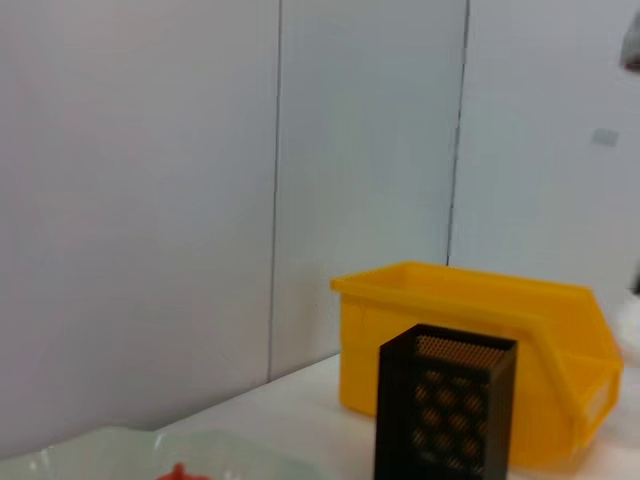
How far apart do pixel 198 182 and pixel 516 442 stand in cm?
32.5

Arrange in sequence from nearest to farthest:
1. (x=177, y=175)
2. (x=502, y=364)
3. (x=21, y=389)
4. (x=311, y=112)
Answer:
(x=502, y=364) → (x=21, y=389) → (x=177, y=175) → (x=311, y=112)

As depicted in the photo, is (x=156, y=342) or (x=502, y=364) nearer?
(x=502, y=364)

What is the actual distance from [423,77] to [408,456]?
0.545 m

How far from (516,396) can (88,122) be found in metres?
0.366

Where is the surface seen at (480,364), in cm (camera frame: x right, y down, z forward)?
(11.5, 8.4, 42.2)

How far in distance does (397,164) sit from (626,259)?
0.320m

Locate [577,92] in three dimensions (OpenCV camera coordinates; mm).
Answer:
(345, -197, 804)

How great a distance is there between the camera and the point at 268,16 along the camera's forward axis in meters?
0.559

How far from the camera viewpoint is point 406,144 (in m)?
0.781

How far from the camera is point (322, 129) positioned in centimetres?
64.0

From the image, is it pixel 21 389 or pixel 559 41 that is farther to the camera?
pixel 559 41

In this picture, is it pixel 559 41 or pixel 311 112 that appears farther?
pixel 559 41

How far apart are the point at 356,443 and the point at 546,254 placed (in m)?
0.478

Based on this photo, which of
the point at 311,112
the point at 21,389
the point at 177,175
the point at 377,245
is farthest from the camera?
the point at 377,245

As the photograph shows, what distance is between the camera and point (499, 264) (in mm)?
884

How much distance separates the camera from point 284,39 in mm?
579

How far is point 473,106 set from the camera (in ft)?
2.885

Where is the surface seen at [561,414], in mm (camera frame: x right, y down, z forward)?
(173, 120, 429)

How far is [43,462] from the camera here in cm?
34.4

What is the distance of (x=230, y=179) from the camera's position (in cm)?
54.7

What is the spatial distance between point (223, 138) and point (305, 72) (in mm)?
129

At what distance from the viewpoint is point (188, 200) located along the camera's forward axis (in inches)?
20.17
